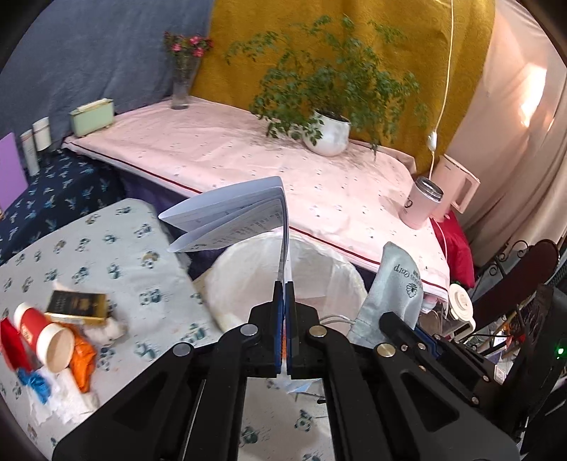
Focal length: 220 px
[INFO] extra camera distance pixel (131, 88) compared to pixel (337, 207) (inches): 8.6
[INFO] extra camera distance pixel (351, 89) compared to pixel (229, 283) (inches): 6.1
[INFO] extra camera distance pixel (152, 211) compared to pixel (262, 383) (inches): 7.4
